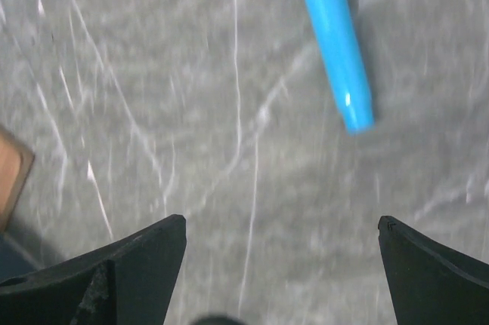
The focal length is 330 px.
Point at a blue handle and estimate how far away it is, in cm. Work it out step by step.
Position in the image: (330, 16)
Edge pixels: (325, 68), (361, 58)
Span in the image = sqrt((361 - 325)^2 + (68 - 58)^2) = 37 px
True span ≈ 3.0 cm
Distance = focal length * true span / span in the image = 330 * 3.0 / 37 = 26.8 cm
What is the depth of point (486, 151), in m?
0.28
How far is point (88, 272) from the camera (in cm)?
8.2
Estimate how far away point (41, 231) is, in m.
0.43
